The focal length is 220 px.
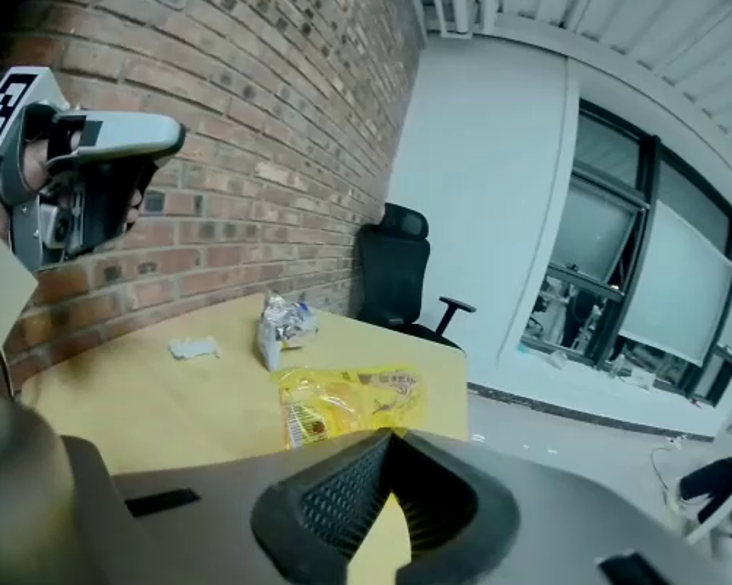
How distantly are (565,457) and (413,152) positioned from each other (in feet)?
7.321

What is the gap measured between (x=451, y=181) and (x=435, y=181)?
103 mm

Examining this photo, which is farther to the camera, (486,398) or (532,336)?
(532,336)

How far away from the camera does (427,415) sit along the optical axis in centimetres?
25.3

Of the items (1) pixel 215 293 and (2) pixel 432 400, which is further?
(1) pixel 215 293

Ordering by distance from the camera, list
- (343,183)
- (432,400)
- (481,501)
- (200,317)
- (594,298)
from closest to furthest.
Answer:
(481,501)
(432,400)
(200,317)
(343,183)
(594,298)

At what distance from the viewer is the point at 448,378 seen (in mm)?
341

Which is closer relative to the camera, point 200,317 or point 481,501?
point 481,501

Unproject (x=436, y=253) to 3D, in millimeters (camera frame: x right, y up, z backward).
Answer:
(458, 266, -1394)

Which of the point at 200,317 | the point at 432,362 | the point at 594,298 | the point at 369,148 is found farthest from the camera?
the point at 594,298

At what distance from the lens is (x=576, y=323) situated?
139.6cm

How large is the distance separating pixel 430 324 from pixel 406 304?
303mm

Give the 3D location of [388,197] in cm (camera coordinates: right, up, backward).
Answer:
(14.2, 64.7, -145.2)

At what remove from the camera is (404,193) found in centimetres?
140.9

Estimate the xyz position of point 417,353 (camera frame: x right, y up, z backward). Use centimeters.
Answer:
(10.2, -12.2, -41.8)

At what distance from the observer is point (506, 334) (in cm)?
129.4

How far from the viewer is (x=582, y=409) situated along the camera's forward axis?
3.543 feet

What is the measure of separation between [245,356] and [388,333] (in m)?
0.303

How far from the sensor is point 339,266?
3.667 feet

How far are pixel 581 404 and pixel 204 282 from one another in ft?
7.576

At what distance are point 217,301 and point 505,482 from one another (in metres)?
0.657

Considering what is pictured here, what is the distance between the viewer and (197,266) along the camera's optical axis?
46.3 cm

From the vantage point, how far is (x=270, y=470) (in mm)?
59
